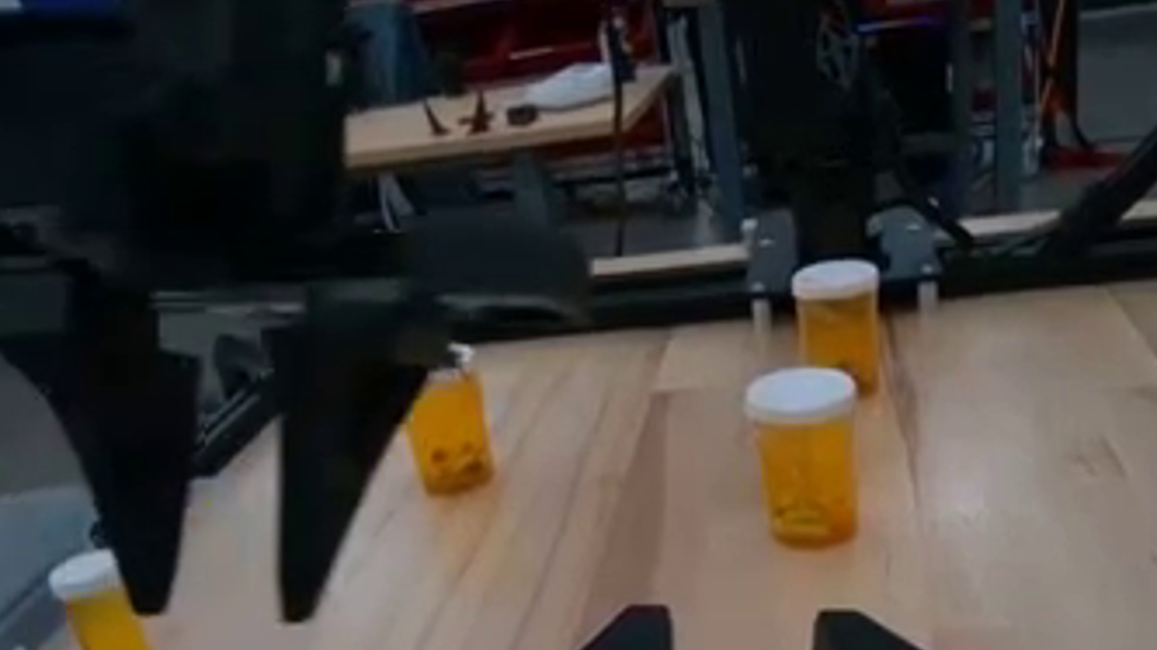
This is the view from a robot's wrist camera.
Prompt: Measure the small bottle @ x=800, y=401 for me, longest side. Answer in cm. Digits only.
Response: 7.4

